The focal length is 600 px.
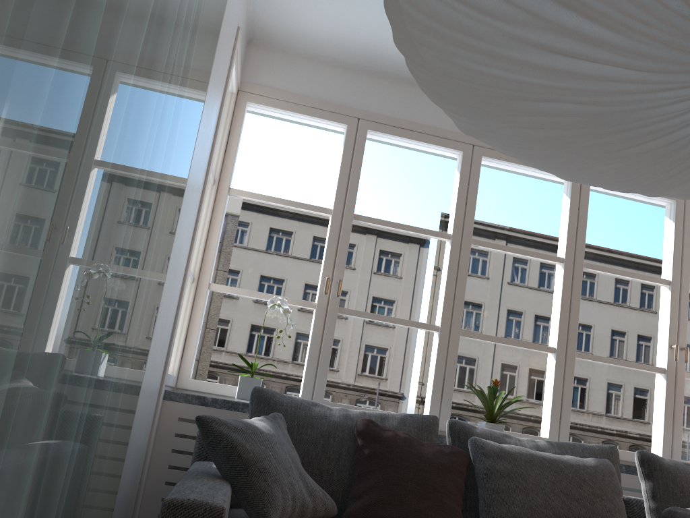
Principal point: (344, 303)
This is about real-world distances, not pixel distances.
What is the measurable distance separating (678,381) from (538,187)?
24.6 m

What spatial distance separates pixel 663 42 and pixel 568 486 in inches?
74.6

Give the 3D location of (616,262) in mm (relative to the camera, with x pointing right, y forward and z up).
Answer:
(22725, 49929, 3501)

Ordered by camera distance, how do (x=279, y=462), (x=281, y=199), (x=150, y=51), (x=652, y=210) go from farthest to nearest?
(x=652, y=210), (x=281, y=199), (x=279, y=462), (x=150, y=51)

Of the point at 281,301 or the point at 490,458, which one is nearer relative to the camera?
the point at 490,458

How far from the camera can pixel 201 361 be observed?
58.7 metres

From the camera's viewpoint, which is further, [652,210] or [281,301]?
[652,210]

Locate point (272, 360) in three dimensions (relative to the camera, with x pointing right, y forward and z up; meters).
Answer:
(-7.20, 59.21, -5.62)

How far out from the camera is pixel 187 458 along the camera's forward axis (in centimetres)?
263

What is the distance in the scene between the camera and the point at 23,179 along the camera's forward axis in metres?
0.82

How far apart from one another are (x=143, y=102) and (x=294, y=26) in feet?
6.80

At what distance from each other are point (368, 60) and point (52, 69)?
2774 millimetres

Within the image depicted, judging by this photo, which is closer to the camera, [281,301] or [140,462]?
[140,462]

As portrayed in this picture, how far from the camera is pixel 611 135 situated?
1.21 meters

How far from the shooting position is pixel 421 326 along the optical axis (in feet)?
10.7

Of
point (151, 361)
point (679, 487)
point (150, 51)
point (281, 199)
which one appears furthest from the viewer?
point (281, 199)

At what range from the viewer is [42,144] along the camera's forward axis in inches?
33.8

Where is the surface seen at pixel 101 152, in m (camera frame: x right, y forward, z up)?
(-0.46, 1.14, 0.29)

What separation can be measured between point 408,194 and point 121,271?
28195mm

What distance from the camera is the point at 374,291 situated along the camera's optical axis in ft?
193

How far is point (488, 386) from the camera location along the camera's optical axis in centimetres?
292

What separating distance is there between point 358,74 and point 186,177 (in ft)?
5.44

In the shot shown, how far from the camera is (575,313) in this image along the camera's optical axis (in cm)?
341
